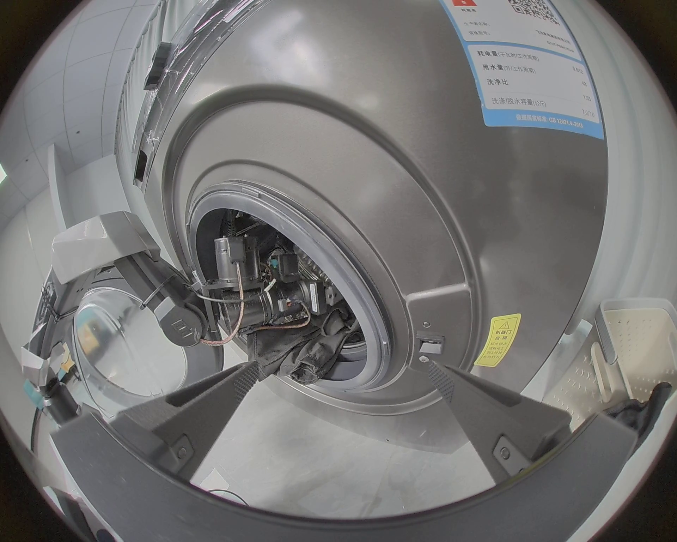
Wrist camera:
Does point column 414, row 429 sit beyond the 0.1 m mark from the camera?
Yes
